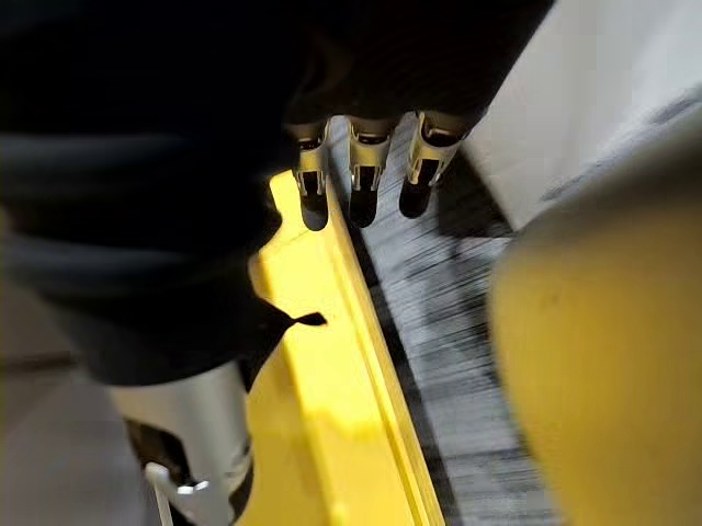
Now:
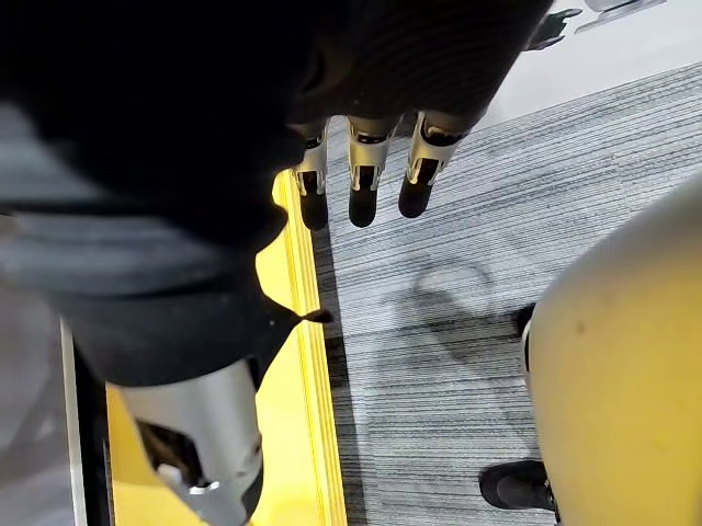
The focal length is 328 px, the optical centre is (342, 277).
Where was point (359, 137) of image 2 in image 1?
on the gripper
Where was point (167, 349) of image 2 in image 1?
on the gripper
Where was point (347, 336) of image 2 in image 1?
[443, 458]
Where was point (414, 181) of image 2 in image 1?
on the gripper
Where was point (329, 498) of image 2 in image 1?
out of view
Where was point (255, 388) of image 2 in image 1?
on the gripper
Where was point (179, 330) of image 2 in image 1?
on the gripper
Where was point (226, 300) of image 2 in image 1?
on the gripper
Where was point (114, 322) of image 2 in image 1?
on the gripper
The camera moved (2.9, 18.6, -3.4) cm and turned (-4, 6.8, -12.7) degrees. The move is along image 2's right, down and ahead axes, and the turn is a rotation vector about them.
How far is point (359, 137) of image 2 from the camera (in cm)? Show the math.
Same point in image 1: it moves with the camera, so can't triangulate
Estimated depth ~ 12.2 cm
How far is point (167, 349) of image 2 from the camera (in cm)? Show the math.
Same point in image 1: it moves with the camera, so can't triangulate
Estimated depth ~ 6.2 cm
